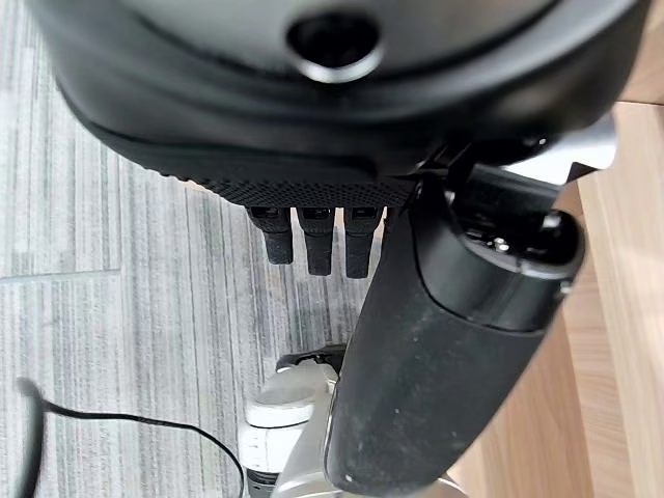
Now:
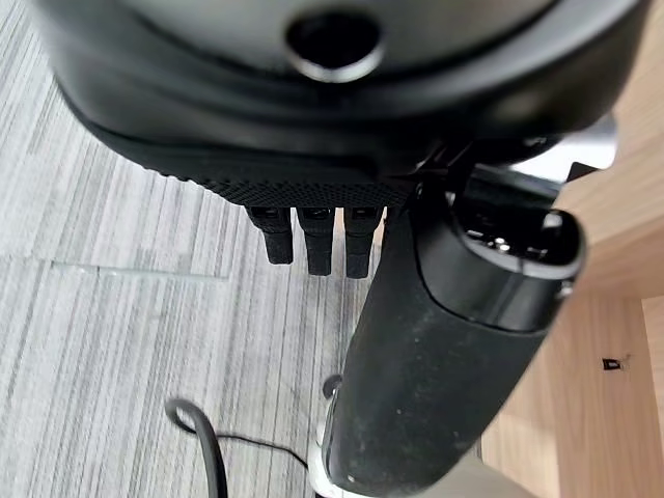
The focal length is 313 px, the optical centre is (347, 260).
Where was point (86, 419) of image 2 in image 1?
out of view
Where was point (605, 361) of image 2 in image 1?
hidden
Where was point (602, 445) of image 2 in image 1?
hidden
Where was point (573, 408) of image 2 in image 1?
hidden
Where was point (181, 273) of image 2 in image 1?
[65, 272]
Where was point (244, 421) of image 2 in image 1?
[165, 412]
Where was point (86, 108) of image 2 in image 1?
on the gripper
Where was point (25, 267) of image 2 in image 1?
out of view
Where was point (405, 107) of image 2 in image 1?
on the gripper
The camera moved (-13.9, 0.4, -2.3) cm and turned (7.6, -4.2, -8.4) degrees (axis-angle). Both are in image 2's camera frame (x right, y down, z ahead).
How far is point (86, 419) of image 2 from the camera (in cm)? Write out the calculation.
In image 1: out of view, so can't triangulate
Estimated depth ≈ 52.8 cm
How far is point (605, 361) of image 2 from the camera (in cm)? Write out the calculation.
In image 1: hidden, so can't triangulate
Estimated depth ≈ 63.4 cm
